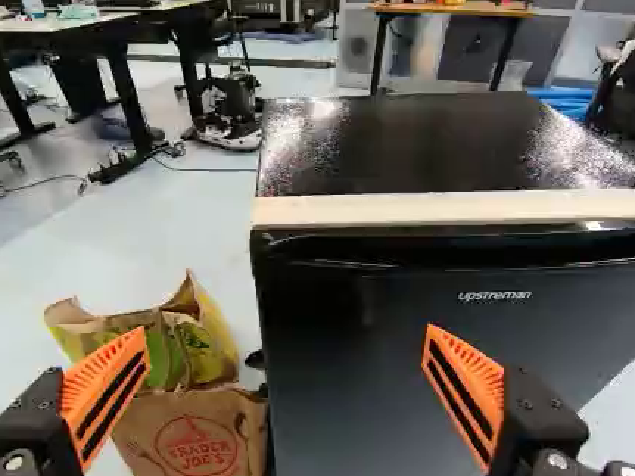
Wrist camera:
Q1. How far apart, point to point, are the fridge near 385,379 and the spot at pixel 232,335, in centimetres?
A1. 79.5

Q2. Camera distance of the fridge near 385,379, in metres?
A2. 0.431

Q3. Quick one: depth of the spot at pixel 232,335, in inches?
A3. 44.1

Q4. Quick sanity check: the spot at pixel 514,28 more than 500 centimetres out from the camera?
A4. no

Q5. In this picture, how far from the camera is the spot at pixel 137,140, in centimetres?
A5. 201.7

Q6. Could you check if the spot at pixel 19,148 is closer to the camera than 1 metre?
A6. no

